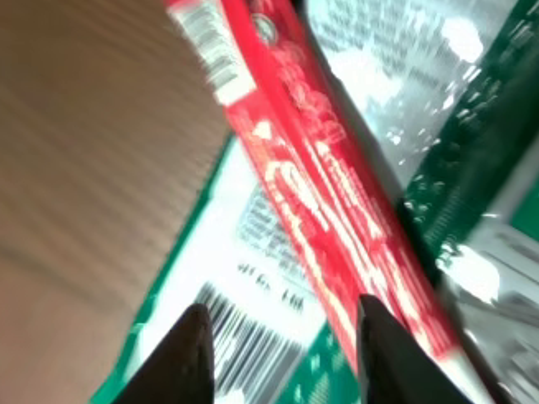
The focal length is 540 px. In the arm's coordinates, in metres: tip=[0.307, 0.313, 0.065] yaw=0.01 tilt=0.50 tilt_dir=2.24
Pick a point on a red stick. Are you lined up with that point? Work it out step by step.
Red stick: at (309, 167)
Where the gripper would land: (329, 276)
Offset right in the picture ≈ -0.006 m
Offset up in the picture ≈ 0.028 m
Picture right, in the arm's axes = (cos(yaw), sin(yaw)) = (cos(0.01), sin(0.01)) = (1.000, 0.010)
Picture up, in the arm's axes = (-sin(yaw), cos(yaw)) = (-0.010, 1.000)
Move = offset right × picture right + offset up × picture up = -0.006 × (1.000, 0.010) + 0.028 × (-0.010, 1.000) = (-0.006, 0.028) m
Goal = tip + move = (0.307, 0.313) + (-0.006, 0.028) = (0.301, 0.341) m
Distance to move = √((-0.006)² + 0.028²) = 0.029 m
Lined up (within 0.02 m)? 0.029 ≥ 0.02, so no
